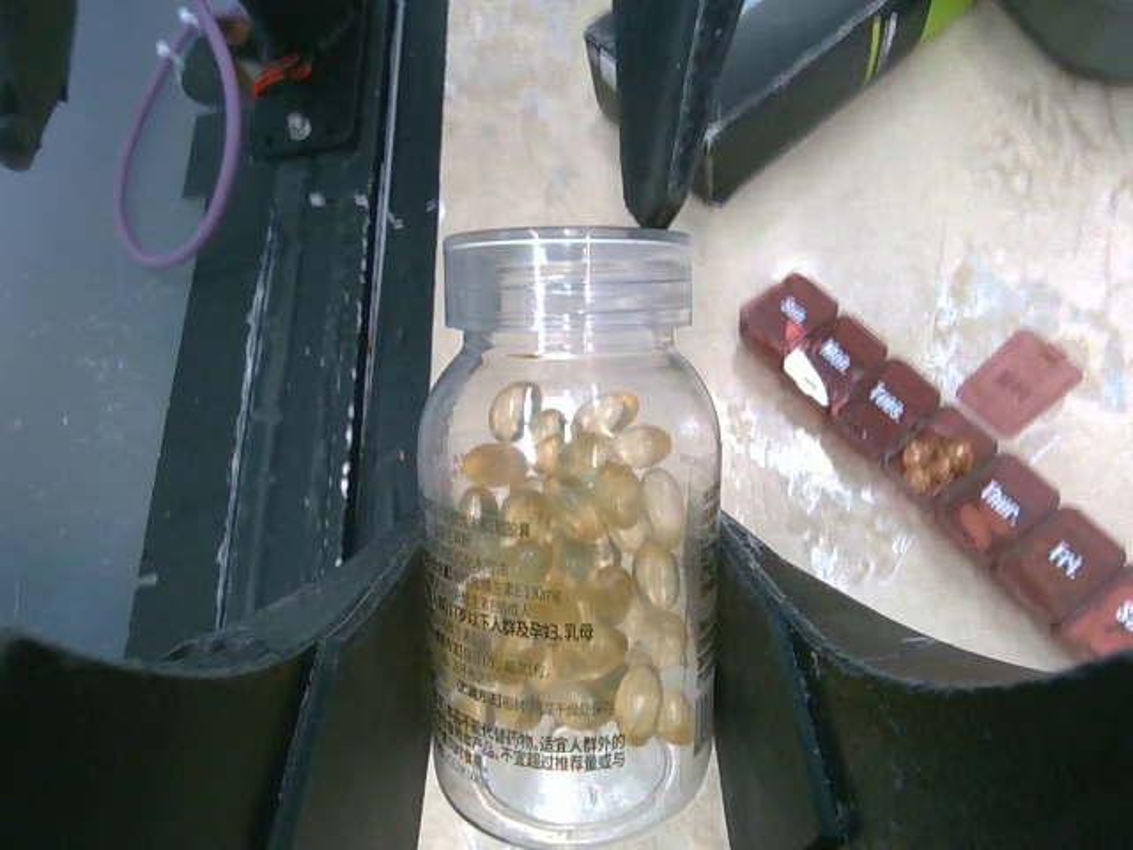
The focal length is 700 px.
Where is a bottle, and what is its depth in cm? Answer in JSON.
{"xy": [569, 452], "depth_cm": 10.1}
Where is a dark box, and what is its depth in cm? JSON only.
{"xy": [804, 54], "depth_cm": 31.3}
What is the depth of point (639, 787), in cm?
10.6
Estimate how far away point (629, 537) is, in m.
0.103
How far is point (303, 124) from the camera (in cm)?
42.4
